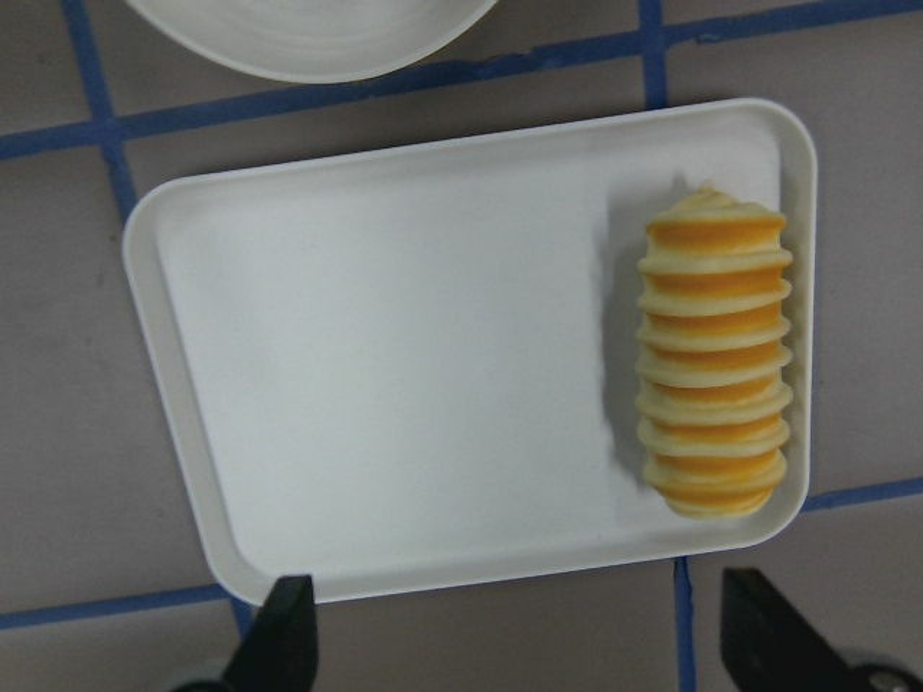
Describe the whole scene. The camera looks down at a grey surface crossed by blue lines, with a pale rectangular container holding a ridged, yellow and orange food-like item. Part of a round white dish shows at the top edge. Dark gripper fingers reach in from the bottom edge.
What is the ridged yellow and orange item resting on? It is resting on a white rectangular tray.
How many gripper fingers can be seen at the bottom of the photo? Two gripper fingers can be seen.
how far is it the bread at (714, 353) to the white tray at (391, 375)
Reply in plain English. approx 0.149 m
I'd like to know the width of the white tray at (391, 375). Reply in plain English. Roughly 0.312 m.
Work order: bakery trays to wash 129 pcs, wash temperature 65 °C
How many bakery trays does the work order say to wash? The work order says to wash 129 pcs.
